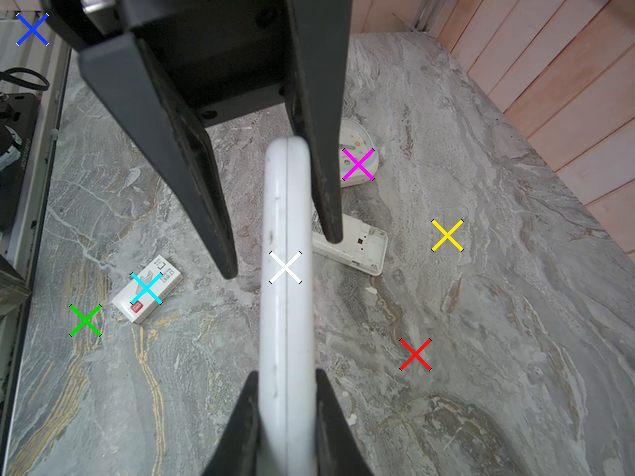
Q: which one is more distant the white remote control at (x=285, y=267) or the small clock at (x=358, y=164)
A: The small clock.
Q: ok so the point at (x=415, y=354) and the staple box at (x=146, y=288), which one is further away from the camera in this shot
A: The point at (x=415, y=354).
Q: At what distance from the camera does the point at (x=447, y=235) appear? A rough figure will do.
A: 36 cm.
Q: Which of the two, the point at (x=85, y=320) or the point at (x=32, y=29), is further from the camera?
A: The point at (x=32, y=29).
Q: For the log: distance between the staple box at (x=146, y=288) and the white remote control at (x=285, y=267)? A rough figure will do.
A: 22 cm.
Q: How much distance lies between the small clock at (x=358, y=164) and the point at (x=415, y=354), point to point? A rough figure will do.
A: 21 cm.
